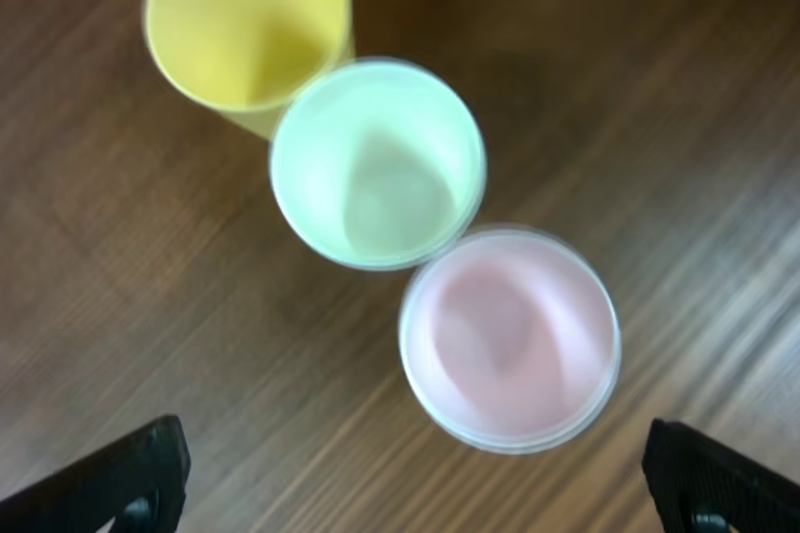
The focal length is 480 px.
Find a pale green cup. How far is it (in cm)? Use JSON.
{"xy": [378, 163], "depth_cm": 25.4}
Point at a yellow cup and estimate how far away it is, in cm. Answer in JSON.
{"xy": [248, 43], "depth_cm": 23.7}
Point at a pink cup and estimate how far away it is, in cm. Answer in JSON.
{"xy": [510, 339], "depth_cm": 24.7}
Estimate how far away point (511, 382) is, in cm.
23.9
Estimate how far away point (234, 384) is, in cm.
25.4
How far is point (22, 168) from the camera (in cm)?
26.5
